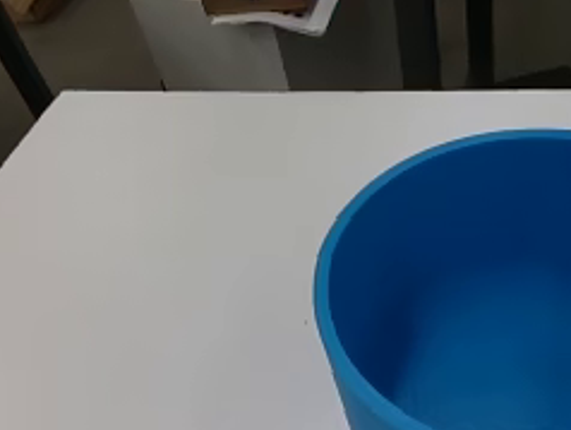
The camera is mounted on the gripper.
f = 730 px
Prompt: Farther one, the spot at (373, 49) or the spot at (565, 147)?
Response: spot at (373, 49)

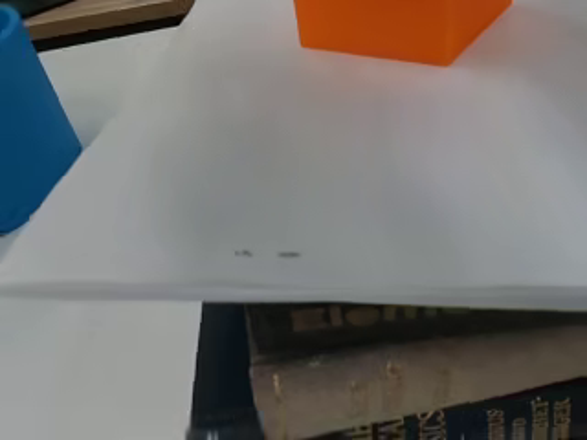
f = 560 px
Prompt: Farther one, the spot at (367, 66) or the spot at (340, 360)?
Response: spot at (367, 66)

